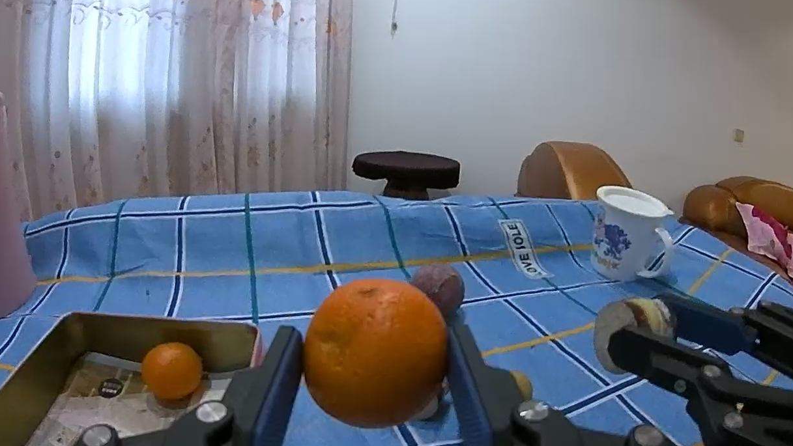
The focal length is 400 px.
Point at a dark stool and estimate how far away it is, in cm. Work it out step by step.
Position in the image: (411, 173)
Endpoints: (353, 170), (458, 180)
Size in pixels = sqrt((458 - 353)**2 + (180 - 170)**2) = 105 px
True size ~ 57.7 cm
Depth = focal length * true size / size in pixels = 400 * 57.7 / 105 = 219.8 cm
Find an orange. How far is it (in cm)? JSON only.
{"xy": [375, 340], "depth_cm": 10.4}
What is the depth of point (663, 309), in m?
0.140
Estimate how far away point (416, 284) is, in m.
0.324
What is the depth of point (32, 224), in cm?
37.1
